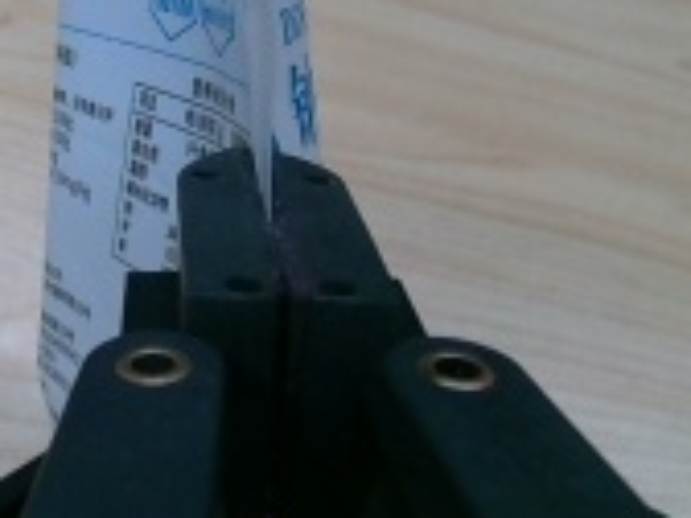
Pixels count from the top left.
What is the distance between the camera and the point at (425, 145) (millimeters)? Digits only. 282
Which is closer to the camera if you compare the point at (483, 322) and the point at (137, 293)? point at (137, 293)
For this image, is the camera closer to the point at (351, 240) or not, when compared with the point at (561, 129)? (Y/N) Y
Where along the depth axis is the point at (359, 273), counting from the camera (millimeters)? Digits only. 86
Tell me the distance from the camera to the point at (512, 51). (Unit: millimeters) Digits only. 309
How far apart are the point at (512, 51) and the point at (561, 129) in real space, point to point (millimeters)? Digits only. 35
